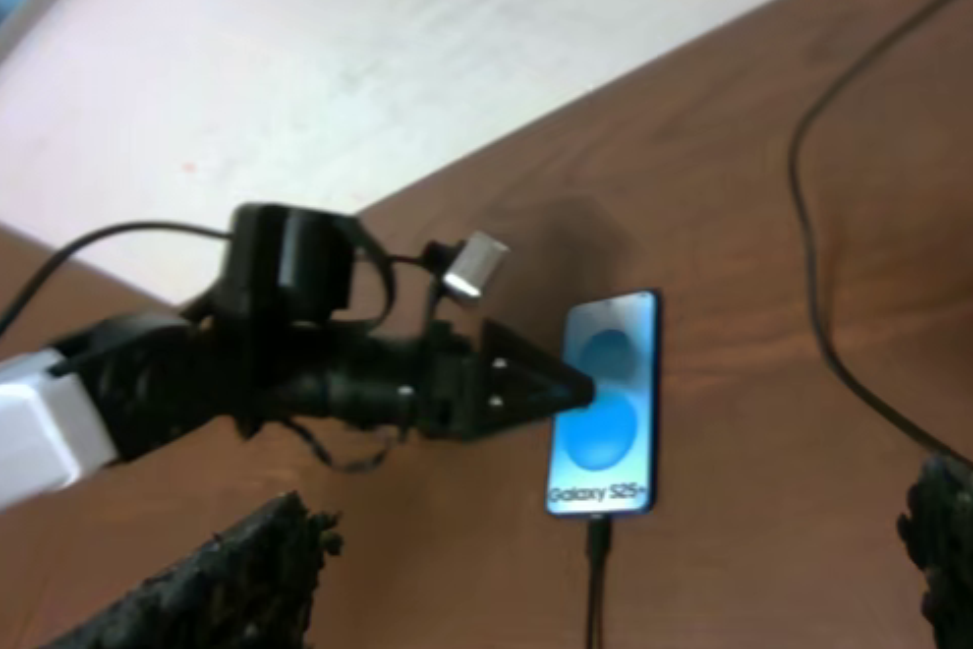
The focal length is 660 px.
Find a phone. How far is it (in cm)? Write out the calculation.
Position in the image: (603, 434)
Opposite edges: (599, 513), (607, 299)
Apparent span = √((607 - 599)² + (513 - 299)²) = 214 px
True span ≈ 15.2 cm
Depth = focal length · true span / apparent span = 660 · 15.2 / 214 = 46.9 cm
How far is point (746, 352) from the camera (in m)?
0.41
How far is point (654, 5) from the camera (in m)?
0.57
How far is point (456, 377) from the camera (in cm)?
37.3
